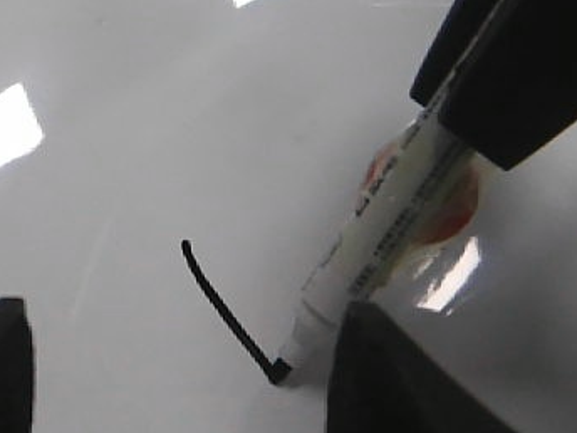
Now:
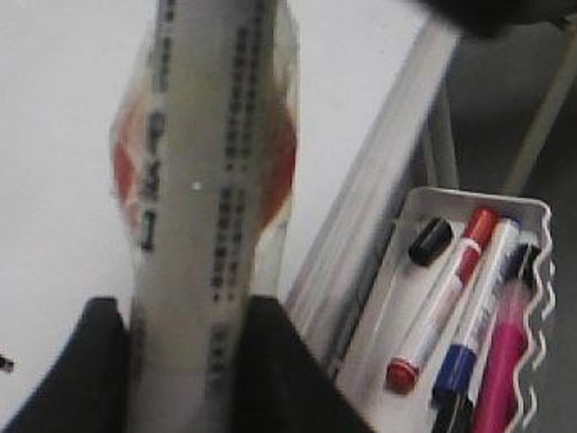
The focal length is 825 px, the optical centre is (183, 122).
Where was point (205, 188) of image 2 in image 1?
moved
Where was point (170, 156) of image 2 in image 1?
moved
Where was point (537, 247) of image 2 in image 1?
out of view
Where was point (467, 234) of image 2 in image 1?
out of view
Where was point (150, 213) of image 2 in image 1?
moved
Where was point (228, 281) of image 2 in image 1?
moved
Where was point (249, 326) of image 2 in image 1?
on the gripper
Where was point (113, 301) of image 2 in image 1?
on the gripper
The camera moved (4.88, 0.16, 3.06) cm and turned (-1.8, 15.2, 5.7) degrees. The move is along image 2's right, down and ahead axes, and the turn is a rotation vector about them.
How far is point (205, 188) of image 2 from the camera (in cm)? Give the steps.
In image 1: it moved, so can't triangulate
Depth ~ 10.4 cm
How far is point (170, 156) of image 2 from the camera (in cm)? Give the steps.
In image 1: it moved, so can't triangulate
Depth ~ 10.4 cm
